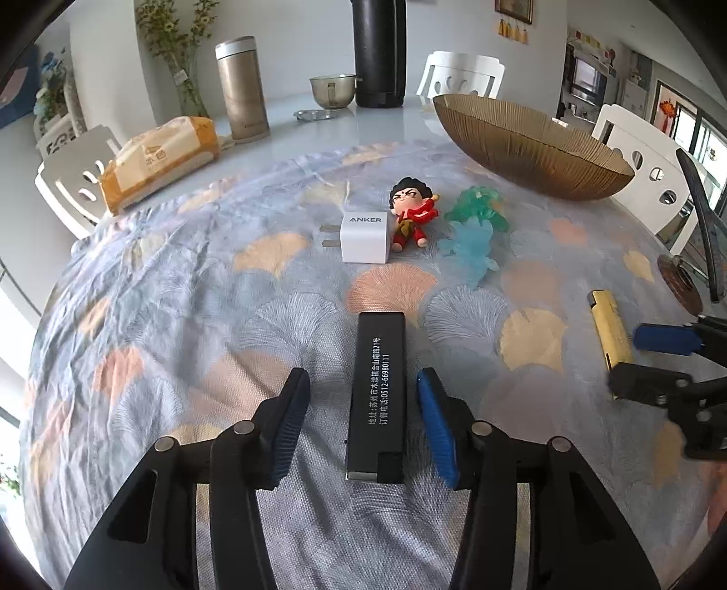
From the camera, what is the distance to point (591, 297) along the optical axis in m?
0.152

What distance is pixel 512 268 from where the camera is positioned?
0.562 feet

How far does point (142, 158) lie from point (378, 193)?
335 millimetres

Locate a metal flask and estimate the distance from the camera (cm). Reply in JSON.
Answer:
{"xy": [241, 91], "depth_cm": 32.3}

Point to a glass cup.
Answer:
[331,91]

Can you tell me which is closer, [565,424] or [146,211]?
[565,424]

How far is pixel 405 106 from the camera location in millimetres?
524

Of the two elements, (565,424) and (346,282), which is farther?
(346,282)

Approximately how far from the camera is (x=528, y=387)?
0.390 feet

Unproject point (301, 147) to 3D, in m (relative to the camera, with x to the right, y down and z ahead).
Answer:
(-0.080, -0.214, 0.334)

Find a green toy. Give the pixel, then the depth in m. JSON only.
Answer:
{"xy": [476, 209], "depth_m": 0.195}

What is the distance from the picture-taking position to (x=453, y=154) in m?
0.300

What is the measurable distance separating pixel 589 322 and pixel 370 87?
594 mm

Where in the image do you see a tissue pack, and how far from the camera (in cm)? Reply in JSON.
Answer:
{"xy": [154, 159], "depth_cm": 27.1}

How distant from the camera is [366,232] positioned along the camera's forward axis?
159 millimetres

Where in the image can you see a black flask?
(379, 51)

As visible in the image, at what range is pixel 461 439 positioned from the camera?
0.071 meters

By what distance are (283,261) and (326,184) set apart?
0.364 ft

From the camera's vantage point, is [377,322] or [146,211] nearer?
[377,322]

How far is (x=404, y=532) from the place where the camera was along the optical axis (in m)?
0.082

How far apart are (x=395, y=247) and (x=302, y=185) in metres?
0.132

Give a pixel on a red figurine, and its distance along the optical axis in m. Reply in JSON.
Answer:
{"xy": [412, 213], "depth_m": 0.181}

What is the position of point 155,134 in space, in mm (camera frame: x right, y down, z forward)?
(-304, -253, 273)
